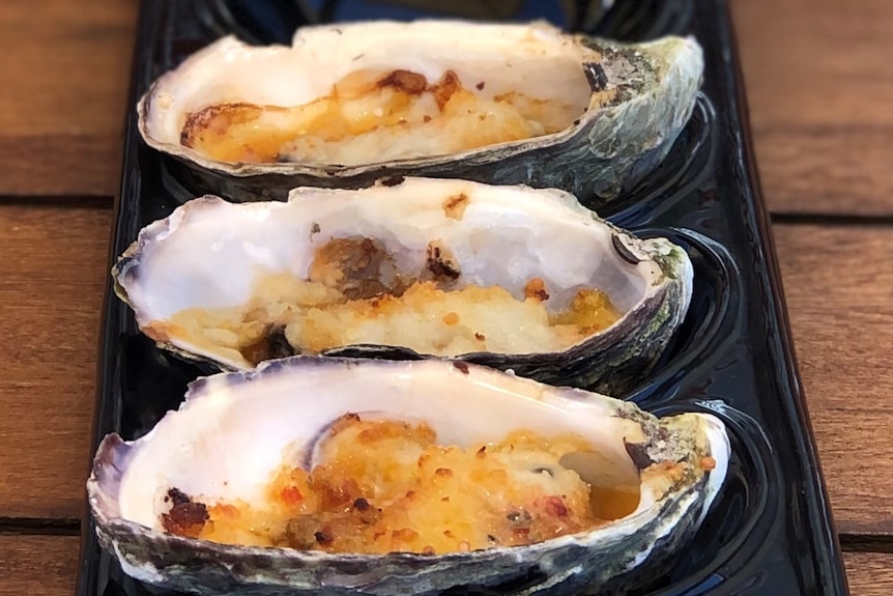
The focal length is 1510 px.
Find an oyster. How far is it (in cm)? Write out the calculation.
Location: (410, 282)
Edge pixels: (116, 270), (688, 294)
Apparent size = √((688 - 116)² + (294 - 270)²) = 573 px
Real size ≈ 9.3 cm
Distance = focal length · real size / apparent size = 1510 · 9.3 / 573 = 24.5 cm
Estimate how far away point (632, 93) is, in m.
0.258
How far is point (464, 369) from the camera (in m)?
0.226
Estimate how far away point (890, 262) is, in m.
0.278
